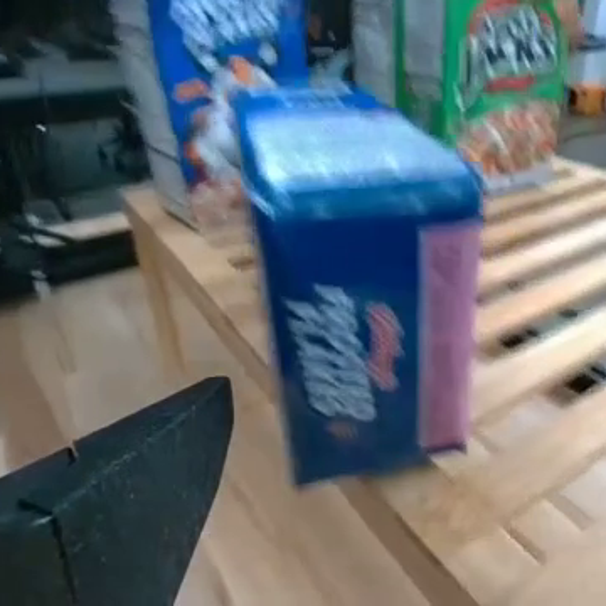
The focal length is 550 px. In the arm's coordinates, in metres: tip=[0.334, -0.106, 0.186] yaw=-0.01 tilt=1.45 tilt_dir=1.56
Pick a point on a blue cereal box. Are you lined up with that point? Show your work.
Blue cereal box: pixel (366, 196)
Where the gripper would land if lowered vertically: (435, 505)
Offset right in the image ~ -0.013 m
Offset up in the image ~ 0.003 m
Image right, in the arm's axes = (cos(yaw), sin(yaw)) = (cos(-0.01), sin(-0.01)) = (1.000, -0.010)
Image up, in the arm's axes = (-sin(yaw), cos(yaw)) = (0.010, 1.000)
Move = offset right * image right + offset up * image up = -0.013 * (1.000, -0.010) + 0.003 * (0.010, 1.000) = (-0.013, 0.003) m
New position = tip + move = (0.334, -0.106) + (-0.013, 0.003) = (0.321, -0.103) m
Distance to move = sqrt((-0.013)**2 + 0.003**2) = 0.013 m
Lined up (within 0.02 m)? 0.013 < 0.02, so yes
